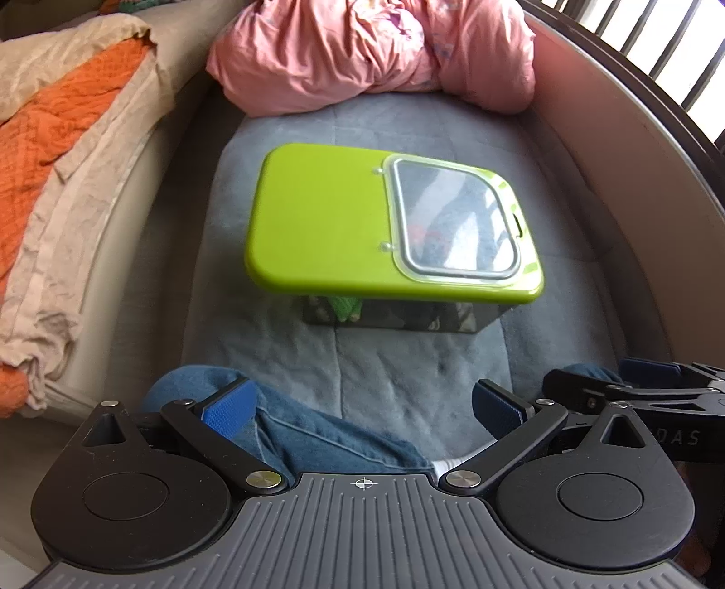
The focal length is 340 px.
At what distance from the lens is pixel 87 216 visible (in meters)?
0.492

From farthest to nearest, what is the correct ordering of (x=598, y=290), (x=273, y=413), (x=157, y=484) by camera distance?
(x=598, y=290)
(x=273, y=413)
(x=157, y=484)

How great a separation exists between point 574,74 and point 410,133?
1.756 ft

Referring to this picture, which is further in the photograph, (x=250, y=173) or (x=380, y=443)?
(x=250, y=173)

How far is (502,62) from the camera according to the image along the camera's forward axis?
0.669 meters

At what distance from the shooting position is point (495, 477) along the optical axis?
2.47 inches

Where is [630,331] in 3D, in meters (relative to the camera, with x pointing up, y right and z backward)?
(-0.068, 0.561, -0.547)

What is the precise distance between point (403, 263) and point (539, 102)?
2.871 feet

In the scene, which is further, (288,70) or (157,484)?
(288,70)

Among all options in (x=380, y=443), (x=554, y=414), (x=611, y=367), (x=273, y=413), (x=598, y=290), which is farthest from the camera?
(x=598, y=290)

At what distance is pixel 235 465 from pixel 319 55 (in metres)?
0.754

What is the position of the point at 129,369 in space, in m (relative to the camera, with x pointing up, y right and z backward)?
(-0.176, -0.579, -0.686)

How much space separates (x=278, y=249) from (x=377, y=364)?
0.705 ft

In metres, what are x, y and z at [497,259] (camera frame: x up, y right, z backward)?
(0.051, 0.171, -0.410)

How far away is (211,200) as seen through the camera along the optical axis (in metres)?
0.569

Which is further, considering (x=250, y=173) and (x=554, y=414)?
(x=250, y=173)

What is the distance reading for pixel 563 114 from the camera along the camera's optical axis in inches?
28.87

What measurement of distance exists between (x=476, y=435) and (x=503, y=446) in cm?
42.6

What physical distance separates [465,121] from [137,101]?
872mm

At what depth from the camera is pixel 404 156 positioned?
46.2 centimetres

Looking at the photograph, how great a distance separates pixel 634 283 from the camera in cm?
55.5

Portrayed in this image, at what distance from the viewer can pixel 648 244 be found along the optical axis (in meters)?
0.530

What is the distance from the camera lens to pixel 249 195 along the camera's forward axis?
0.565 meters
